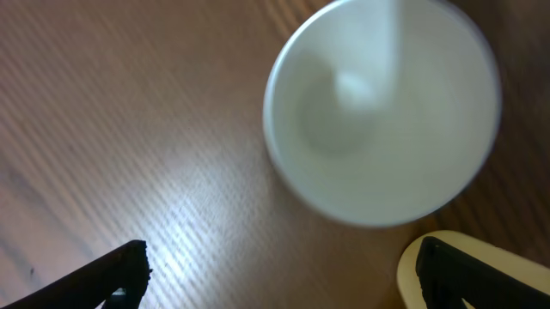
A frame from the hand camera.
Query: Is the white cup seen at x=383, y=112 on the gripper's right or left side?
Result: Right.
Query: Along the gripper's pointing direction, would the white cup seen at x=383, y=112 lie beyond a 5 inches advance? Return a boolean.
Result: False
